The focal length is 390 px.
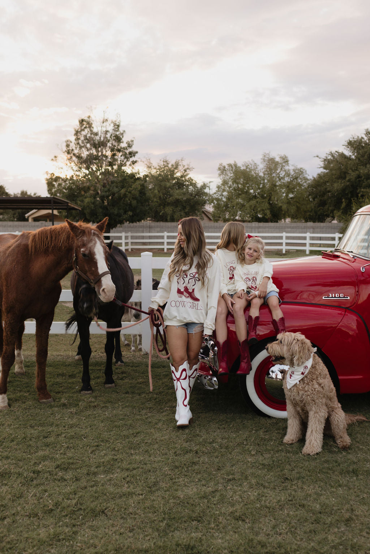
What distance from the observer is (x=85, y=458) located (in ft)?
10.2

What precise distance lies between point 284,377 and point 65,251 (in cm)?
256

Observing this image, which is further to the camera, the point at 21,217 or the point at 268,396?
the point at 21,217

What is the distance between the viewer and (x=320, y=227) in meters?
29.3

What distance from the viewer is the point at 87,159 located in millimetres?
31312

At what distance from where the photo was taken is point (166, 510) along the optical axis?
8.04ft

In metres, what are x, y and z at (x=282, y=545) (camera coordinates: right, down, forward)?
(0.54, 1.50, 2.15)

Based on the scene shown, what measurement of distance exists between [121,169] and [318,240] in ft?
51.8

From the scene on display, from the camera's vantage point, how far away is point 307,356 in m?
3.07

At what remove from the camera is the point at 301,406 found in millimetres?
3182

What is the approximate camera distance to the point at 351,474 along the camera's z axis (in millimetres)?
2826

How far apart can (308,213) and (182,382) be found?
43173 millimetres

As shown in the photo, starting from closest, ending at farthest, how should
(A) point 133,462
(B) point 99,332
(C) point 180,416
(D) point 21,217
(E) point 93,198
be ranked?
(A) point 133,462
(C) point 180,416
(B) point 99,332
(E) point 93,198
(D) point 21,217

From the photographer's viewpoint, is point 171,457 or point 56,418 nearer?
point 171,457

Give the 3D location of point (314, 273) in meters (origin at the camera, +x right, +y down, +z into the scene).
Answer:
(1.26, -0.04, 3.77)

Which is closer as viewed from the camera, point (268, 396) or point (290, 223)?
point (268, 396)

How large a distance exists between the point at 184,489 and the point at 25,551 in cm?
103

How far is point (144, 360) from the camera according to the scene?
5.92 meters

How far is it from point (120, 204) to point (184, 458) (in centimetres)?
2704

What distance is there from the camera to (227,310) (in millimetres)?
3689

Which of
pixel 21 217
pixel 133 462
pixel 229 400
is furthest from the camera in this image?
pixel 21 217

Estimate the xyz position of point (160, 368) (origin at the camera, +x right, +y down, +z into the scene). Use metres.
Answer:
(-0.34, 1.31, 5.50)

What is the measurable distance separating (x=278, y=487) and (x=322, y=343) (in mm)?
1342
